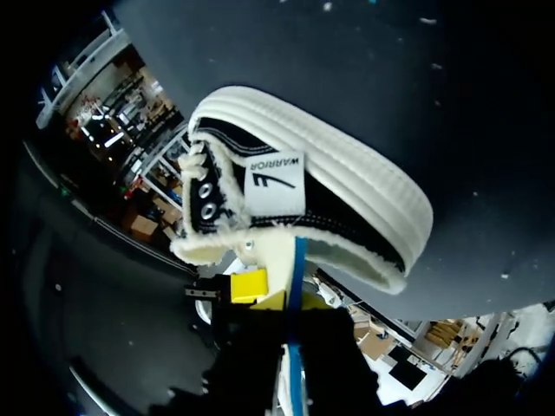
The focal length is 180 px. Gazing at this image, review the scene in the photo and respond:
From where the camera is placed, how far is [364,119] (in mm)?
76

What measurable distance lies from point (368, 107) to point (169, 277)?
445.8 cm

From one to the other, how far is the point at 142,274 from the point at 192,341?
1.750m

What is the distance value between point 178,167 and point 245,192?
2.725 meters

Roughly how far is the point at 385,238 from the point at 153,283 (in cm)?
409.1

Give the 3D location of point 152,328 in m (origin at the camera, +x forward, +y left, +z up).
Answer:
(2.102, 2.433, -1.884)

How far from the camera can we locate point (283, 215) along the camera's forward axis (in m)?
0.095

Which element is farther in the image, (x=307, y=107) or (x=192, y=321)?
(x=192, y=321)

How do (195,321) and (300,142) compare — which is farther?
(195,321)

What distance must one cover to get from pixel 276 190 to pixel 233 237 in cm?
3.4

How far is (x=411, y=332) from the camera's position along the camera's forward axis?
34.67 inches

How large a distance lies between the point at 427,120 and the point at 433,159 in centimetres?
2.0

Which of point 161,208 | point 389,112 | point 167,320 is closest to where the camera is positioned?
point 389,112

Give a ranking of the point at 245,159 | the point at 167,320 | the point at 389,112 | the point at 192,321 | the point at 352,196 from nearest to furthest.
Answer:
the point at 389,112, the point at 352,196, the point at 245,159, the point at 167,320, the point at 192,321

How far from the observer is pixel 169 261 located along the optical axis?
3.468m

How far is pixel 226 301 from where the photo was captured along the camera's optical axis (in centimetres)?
19.3

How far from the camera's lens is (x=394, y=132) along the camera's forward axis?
2.69 inches

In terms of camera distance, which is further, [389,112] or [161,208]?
[161,208]

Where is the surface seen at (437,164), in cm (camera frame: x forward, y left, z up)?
(6.1, -6.9, 2.7)

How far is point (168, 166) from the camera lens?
6.694ft

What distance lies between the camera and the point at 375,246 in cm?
8.1

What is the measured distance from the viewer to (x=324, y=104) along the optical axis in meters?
0.086

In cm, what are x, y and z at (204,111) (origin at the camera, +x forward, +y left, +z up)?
(12.6, 7.6, 9.7)
